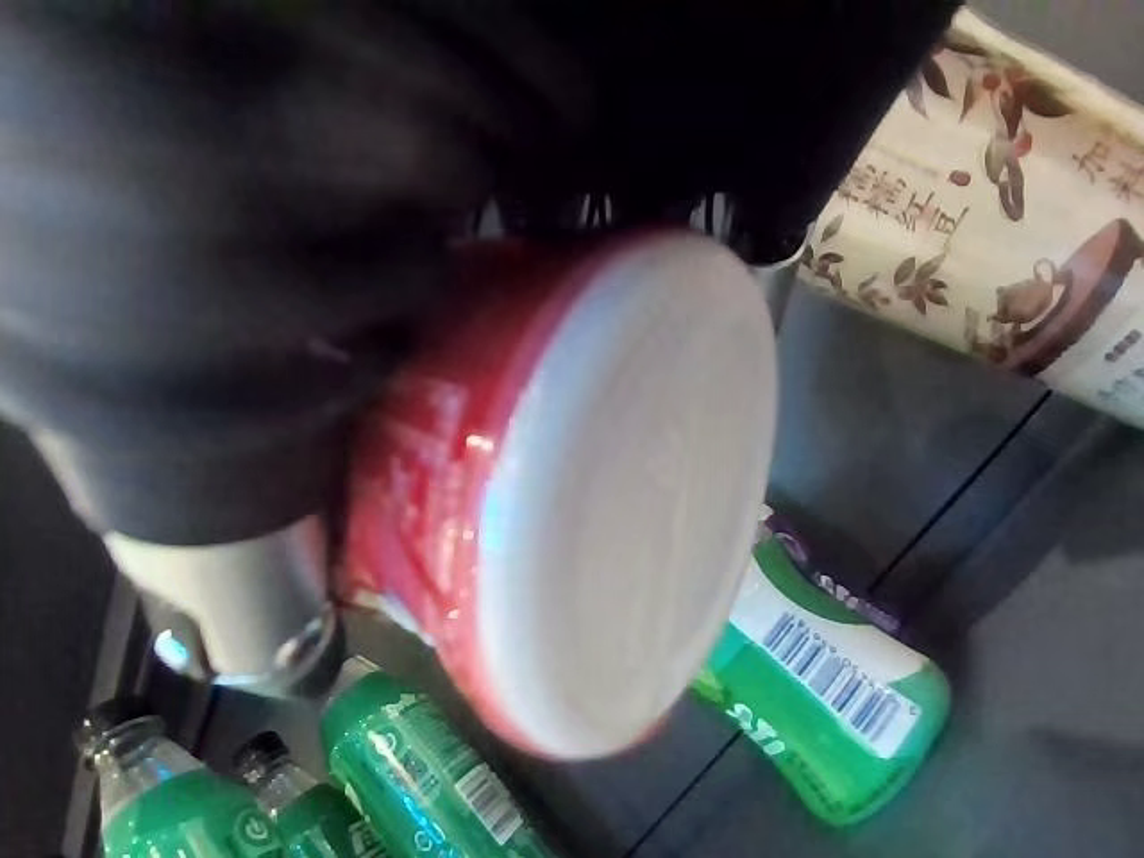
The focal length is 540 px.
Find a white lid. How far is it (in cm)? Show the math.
Pixel: (630, 481)
Edge pixels: (541, 749), (711, 242)
Size in pixels = sqrt((711 - 541)^2 + (749 - 242)^2) = 535 px
True size: about 6.6 cm
Depth = focal length * true size / size in pixels = 540 * 6.6 / 535 = 6.7 cm
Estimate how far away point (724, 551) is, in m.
0.085
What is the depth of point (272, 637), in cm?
6.8
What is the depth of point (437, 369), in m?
0.059
